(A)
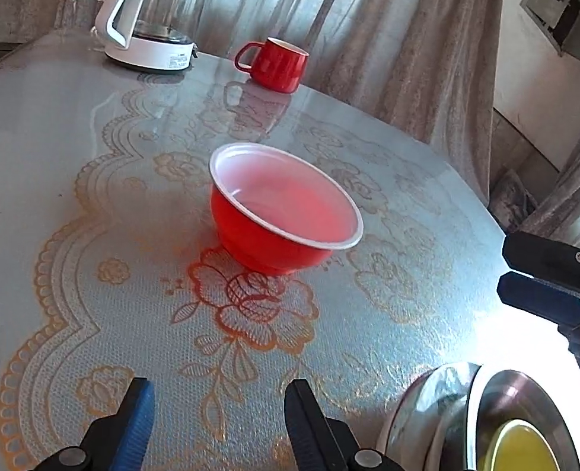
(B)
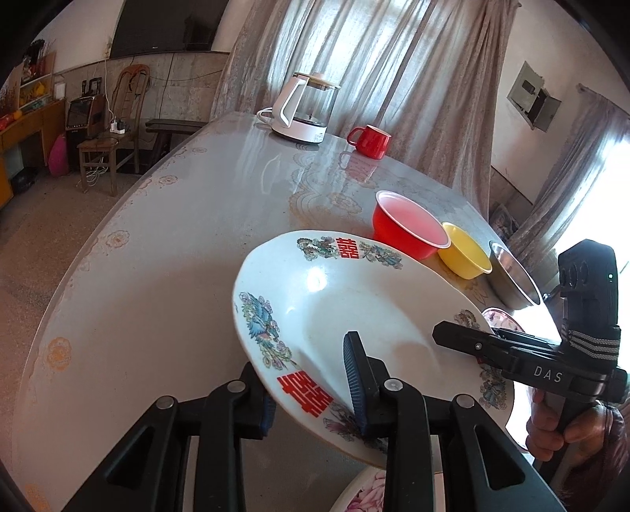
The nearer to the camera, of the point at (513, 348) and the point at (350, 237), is the point at (513, 348).
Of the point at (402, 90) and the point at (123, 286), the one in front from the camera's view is the point at (123, 286).
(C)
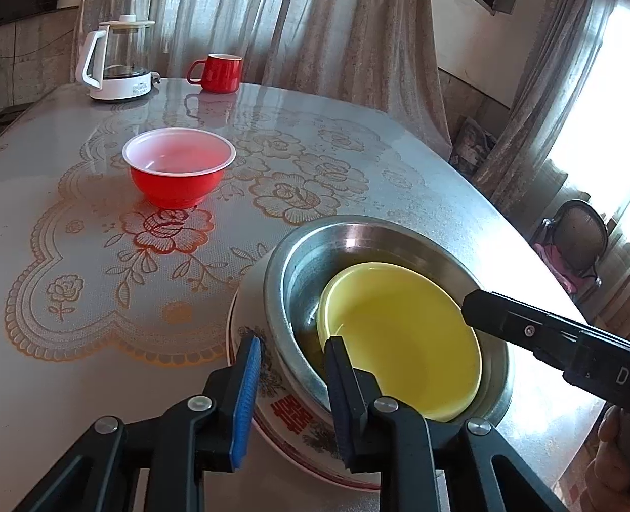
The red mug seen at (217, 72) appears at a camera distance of 22.6 inches.
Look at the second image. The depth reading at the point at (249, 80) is 49.4 inches.
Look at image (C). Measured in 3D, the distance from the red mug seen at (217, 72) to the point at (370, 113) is 18.4 inches.
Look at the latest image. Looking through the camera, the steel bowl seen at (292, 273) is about 7.3 inches away.
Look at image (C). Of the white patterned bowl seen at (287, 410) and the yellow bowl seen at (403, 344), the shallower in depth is the white patterned bowl.
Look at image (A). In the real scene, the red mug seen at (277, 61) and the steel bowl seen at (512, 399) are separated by 23.0 inches, point to point.
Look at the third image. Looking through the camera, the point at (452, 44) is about 75.5 inches away.
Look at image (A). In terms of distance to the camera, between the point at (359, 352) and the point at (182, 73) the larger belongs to the point at (182, 73).
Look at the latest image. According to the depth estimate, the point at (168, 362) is 7.0 inches from the camera.
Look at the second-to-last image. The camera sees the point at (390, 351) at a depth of 6.4 inches.
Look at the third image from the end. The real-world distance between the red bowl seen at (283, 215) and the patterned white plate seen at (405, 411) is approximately 7.1 inches.
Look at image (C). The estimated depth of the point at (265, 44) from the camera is 58.5 inches.
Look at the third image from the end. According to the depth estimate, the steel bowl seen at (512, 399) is 7.3 inches from the camera.
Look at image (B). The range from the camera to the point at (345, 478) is 4.4 inches.
